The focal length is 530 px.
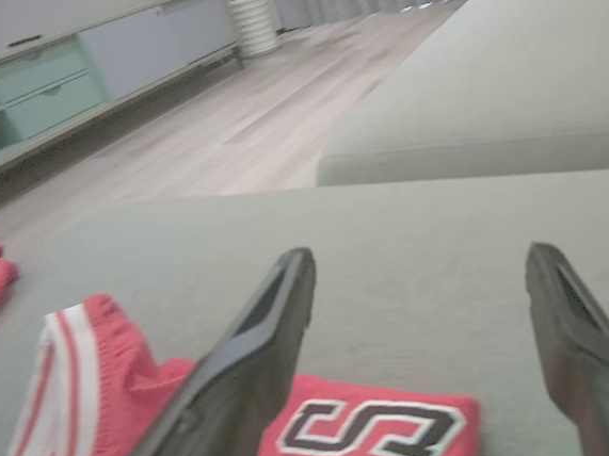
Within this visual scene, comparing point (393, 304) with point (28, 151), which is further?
point (28, 151)

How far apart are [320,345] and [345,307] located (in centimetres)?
3.1

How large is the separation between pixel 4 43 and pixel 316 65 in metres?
1.398

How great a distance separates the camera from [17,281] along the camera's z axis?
543mm

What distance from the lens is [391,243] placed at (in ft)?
1.182

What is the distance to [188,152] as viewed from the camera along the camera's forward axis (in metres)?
2.107

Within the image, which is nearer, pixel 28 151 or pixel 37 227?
pixel 37 227

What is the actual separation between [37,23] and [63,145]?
1.882 feet

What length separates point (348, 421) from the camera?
20.2 centimetres

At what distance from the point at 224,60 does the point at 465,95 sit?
10.352 ft

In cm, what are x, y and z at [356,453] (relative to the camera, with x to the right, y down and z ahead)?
(1.9, 8.1, 18.9)

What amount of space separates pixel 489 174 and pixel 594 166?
114mm

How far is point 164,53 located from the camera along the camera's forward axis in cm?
286.2

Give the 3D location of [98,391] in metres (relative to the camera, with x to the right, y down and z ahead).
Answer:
(-0.085, 0.069, 0.242)

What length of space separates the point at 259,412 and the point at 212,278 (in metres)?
0.327

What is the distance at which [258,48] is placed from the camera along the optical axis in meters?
3.542

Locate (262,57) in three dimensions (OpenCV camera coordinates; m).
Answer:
(-0.258, -1.107, 3.497)

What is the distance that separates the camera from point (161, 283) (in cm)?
42.4

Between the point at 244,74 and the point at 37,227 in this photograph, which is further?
the point at 244,74

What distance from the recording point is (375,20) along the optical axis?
359.1cm

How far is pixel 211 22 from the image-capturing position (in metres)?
3.134

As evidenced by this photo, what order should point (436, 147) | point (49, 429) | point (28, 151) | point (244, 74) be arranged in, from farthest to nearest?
point (244, 74) > point (28, 151) > point (436, 147) > point (49, 429)

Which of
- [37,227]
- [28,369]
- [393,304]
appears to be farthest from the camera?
[37,227]
